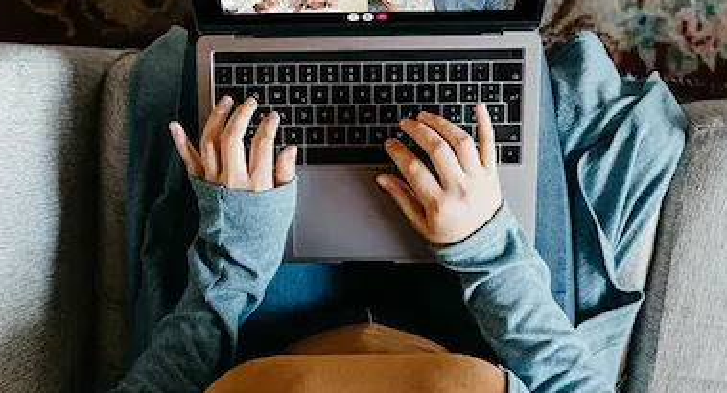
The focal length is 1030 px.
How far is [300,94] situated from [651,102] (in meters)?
0.35

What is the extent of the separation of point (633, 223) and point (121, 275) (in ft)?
1.75

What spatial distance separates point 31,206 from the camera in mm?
1001

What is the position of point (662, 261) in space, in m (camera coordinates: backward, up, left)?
(-1.04, -0.07, -0.30)

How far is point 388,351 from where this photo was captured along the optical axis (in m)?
0.90

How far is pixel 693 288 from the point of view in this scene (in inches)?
40.9

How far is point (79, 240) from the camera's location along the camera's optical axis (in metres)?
1.08

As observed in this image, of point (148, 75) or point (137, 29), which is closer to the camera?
point (148, 75)

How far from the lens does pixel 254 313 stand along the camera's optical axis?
3.39ft

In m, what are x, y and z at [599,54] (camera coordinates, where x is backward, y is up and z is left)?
(-1.07, 0.15, -0.24)

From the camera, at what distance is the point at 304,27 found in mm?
949

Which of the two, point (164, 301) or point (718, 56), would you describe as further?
point (718, 56)

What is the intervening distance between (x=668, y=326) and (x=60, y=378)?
0.62m

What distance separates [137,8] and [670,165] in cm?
68

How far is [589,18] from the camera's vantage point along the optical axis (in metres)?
1.26

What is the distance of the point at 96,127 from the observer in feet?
3.53

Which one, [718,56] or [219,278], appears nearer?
[219,278]

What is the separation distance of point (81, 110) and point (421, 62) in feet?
1.16

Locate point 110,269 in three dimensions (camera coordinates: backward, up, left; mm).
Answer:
(-1105, -78, 270)

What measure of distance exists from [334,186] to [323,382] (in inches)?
10.3

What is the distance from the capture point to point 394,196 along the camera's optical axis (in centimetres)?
94
